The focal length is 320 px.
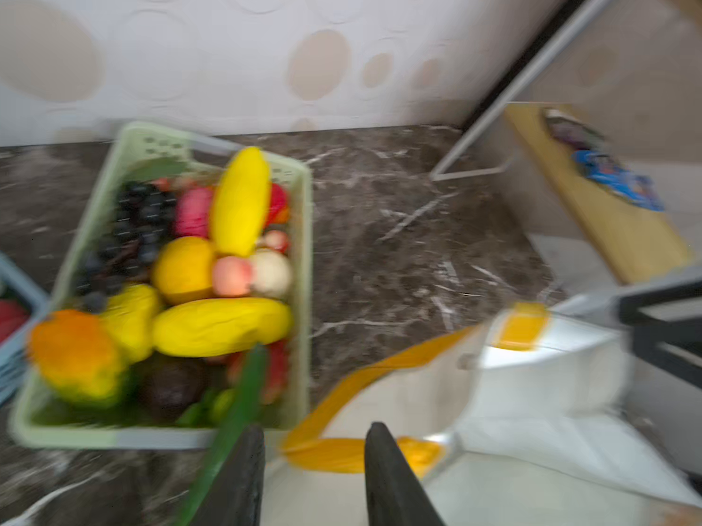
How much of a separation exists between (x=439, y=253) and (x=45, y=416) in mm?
515

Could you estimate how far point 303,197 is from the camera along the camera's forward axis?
0.38 metres

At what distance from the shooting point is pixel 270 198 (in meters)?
0.38

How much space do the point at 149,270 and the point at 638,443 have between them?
40.2 centimetres

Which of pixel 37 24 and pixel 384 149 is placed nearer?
pixel 37 24

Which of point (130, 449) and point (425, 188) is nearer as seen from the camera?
point (130, 449)

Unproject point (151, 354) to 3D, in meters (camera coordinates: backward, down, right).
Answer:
(-0.267, 0.077, -0.182)

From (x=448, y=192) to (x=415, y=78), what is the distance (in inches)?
8.01

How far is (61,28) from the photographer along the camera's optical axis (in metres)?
0.29

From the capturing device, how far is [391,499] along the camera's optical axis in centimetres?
6.9

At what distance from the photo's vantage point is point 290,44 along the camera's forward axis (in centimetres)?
42.5

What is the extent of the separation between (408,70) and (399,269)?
0.33 meters

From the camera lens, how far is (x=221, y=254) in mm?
308

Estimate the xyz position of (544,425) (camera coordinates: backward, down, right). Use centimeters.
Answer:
(-27.7, 12.3, 15.4)

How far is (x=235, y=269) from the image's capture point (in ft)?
0.96

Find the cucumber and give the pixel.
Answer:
(243, 420)

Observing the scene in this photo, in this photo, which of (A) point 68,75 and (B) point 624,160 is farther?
(B) point 624,160

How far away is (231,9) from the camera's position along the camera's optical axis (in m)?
0.35
